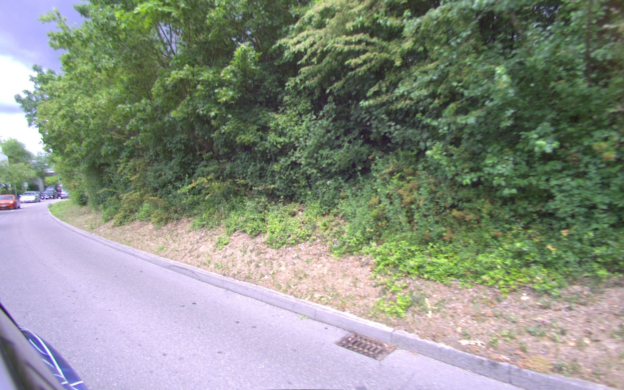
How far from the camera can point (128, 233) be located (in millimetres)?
10069

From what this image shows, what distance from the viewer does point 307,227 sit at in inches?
216

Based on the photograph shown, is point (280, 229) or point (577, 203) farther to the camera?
point (280, 229)

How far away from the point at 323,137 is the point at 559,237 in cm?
366

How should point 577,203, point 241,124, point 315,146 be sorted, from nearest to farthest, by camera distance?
point 577,203 < point 315,146 < point 241,124

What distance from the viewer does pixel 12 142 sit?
67109 mm

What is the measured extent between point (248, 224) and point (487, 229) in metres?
4.30

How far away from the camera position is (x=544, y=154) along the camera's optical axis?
3574mm

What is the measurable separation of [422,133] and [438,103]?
608mm

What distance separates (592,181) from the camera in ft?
10.0

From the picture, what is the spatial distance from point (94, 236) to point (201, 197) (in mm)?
4998

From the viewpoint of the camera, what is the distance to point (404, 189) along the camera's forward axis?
4.43 m

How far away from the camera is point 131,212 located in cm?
1174

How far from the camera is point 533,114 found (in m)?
3.99

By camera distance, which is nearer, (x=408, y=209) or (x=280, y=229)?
(x=408, y=209)

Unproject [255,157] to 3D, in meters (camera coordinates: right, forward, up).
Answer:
(-1.12, 7.10, 0.78)

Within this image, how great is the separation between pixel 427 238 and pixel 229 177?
17.2ft

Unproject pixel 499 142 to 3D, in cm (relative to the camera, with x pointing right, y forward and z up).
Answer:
(227, 382, 58)

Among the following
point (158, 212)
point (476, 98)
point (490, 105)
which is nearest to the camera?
point (490, 105)

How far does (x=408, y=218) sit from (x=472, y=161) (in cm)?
103

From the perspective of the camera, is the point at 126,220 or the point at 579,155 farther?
the point at 126,220

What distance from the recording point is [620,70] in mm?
3304

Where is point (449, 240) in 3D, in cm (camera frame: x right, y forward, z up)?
(170, 387, -53)
